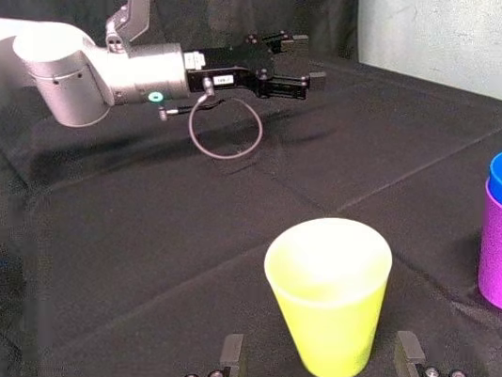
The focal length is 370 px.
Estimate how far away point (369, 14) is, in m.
1.043
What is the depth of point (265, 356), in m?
0.239
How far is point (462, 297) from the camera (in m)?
0.259
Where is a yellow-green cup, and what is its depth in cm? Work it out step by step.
Position in the image: (327, 265)
Edges: (303, 364), (338, 218)
Size in pixels = sqrt((338 - 303)^2 + (364 - 218)^2) = 150 px
Physical size: about 8.8 cm
Distance = focal length * physical size / size in pixels = 370 * 8.8 / 150 = 21.7 cm
